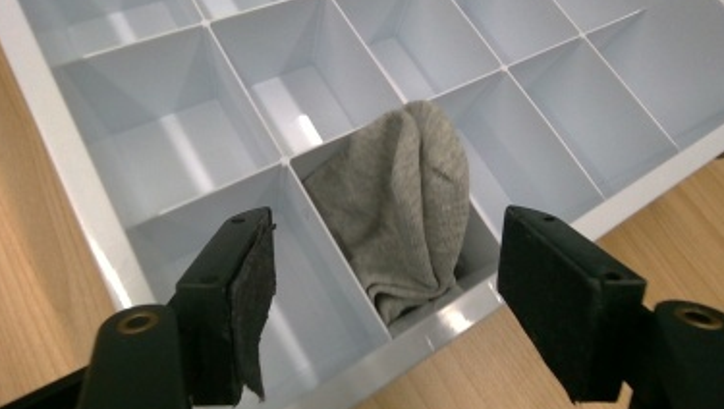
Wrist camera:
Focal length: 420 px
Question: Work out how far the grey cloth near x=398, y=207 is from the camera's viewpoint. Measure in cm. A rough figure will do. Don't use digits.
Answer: Fifteen centimetres

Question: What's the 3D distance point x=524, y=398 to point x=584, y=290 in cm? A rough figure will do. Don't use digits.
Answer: Sixteen centimetres

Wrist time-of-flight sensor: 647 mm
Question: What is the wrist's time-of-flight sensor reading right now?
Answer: The wrist time-of-flight sensor reads 647 mm.

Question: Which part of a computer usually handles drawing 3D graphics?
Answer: The graphics card (GPU)

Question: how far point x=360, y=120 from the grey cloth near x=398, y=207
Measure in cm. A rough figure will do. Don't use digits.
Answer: Nine centimetres

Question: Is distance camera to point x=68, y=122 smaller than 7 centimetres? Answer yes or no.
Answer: No

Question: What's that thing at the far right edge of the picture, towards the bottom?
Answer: It's one of the black fingers of the gripper.

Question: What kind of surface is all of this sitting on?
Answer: A light wood-grain surface

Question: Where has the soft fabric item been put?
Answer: The grey fabric item is in one of the compartments of the white divided tray.

